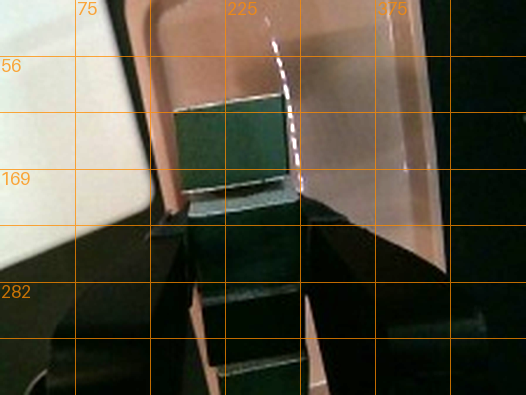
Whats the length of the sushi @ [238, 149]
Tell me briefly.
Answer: Estimated 3.3 cm.
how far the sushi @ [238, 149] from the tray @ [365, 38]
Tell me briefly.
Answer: They're about 12.3 cm apart.
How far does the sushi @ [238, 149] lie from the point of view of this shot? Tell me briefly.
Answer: About 11.7 cm.
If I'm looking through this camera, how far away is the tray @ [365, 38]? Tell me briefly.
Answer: About 20.3 cm.
